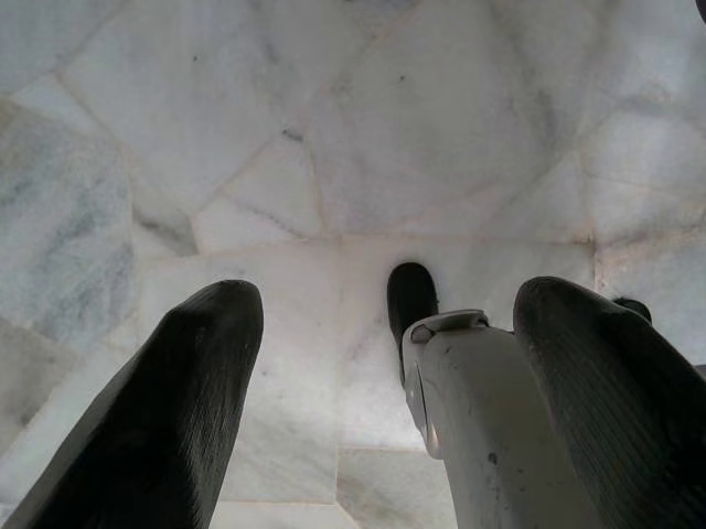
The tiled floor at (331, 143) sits 66.2cm from the camera.
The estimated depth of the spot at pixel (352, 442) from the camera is 67.1cm.
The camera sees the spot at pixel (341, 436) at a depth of 67.2cm.
